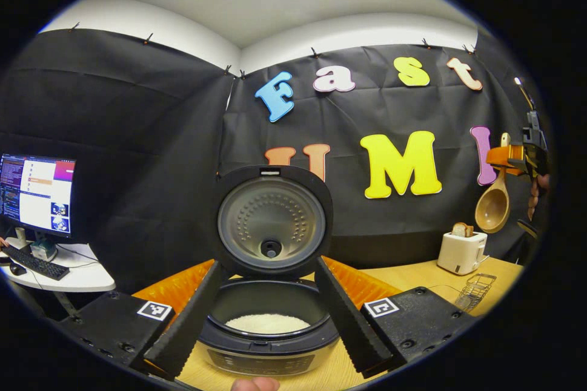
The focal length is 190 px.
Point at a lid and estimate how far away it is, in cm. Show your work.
Location: (274, 203)
Edge pixels: (217, 221), (331, 221)
Apparent span = 331 − 217 = 114 px
True span ≈ 20.3 cm
Depth = focal length × true span / apparent span = 190 × 20.3 / 114 = 33.8 cm
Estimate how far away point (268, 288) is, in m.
0.311
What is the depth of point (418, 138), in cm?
58.7
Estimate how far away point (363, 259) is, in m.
0.652
